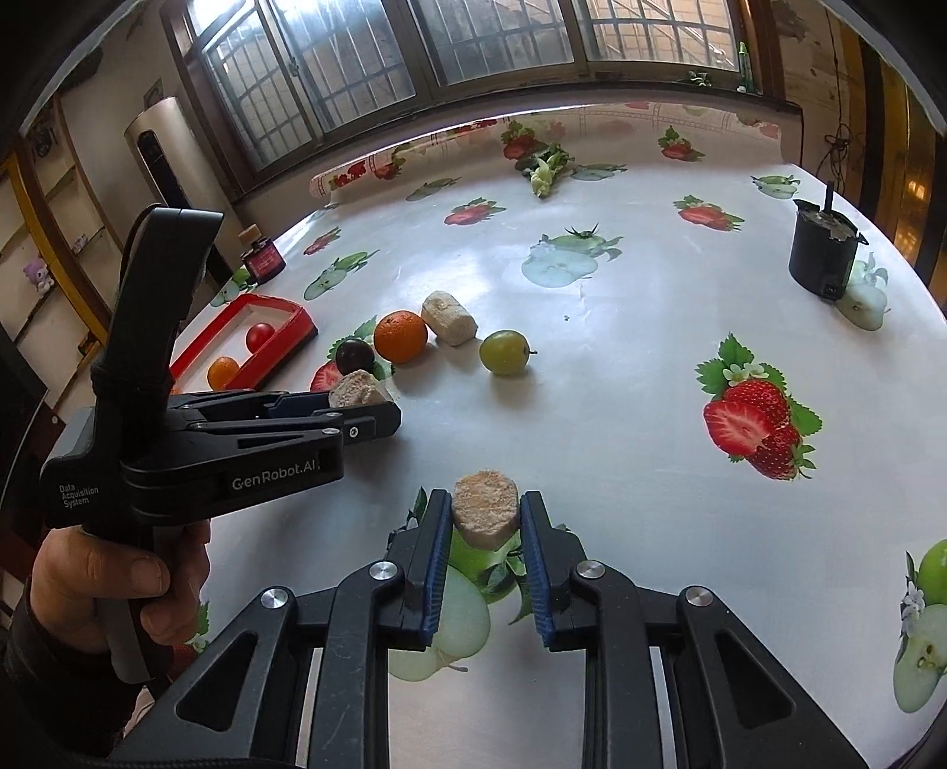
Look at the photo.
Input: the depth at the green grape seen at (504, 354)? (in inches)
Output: 7.8 inches
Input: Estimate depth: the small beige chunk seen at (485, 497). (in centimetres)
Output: 11.6 centimetres
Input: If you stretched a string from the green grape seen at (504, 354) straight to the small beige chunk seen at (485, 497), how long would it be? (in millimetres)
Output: 101 millimetres
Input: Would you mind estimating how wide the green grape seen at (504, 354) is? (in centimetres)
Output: 2.7 centimetres
